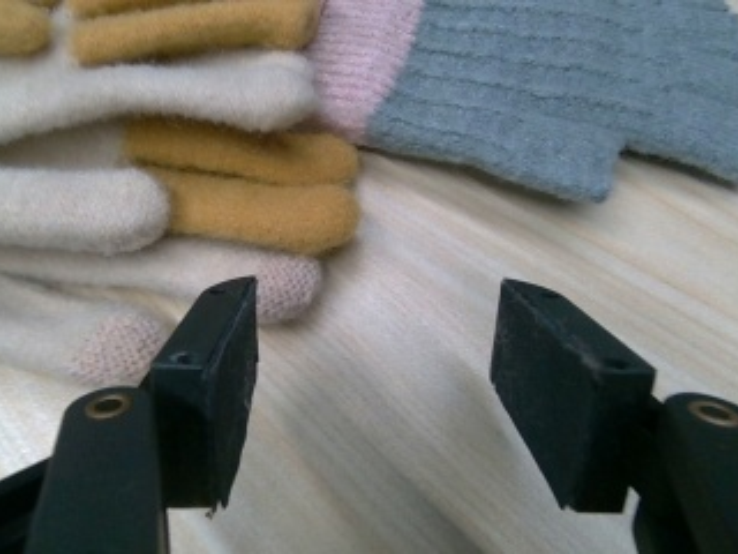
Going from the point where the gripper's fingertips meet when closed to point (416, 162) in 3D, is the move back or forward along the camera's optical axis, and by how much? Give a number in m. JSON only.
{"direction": "forward", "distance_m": 0.040}

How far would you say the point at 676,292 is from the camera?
0.134m

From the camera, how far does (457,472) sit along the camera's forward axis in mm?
113

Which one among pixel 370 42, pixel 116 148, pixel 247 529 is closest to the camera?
pixel 247 529

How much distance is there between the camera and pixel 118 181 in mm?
116

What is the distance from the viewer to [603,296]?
0.133 m

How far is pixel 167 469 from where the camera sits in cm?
6.6

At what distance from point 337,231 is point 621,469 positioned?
80mm

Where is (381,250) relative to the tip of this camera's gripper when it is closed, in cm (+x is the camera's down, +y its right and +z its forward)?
(-1.4, 0.4, 2.6)

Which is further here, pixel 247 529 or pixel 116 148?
pixel 116 148

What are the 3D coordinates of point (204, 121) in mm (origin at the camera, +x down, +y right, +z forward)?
(-42, -44, 131)

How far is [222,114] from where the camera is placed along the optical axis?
0.393ft

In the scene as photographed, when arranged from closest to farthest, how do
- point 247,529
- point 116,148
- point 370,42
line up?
point 247,529, point 116,148, point 370,42

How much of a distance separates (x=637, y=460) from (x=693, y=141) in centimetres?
10.6

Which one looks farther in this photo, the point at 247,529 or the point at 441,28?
the point at 441,28

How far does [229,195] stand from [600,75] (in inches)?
4.48

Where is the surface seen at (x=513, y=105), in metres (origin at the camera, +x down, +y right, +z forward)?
(-0.049, 0.041, 0.146)

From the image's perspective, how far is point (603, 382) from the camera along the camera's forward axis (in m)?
0.069

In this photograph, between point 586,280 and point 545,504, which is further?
point 586,280

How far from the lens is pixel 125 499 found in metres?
0.048

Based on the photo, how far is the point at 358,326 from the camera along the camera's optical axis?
5.06 inches

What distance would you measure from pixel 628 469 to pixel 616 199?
9.5 cm

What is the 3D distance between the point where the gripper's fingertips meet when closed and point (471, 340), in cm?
3.1

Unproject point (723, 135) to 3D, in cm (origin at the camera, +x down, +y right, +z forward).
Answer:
(-3.9, 9.6, 14.5)

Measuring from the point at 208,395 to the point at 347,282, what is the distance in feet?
0.240

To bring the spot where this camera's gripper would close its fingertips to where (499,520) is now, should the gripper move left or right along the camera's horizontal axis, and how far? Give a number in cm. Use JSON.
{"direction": "right", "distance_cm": 2.8}

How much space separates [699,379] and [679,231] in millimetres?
41
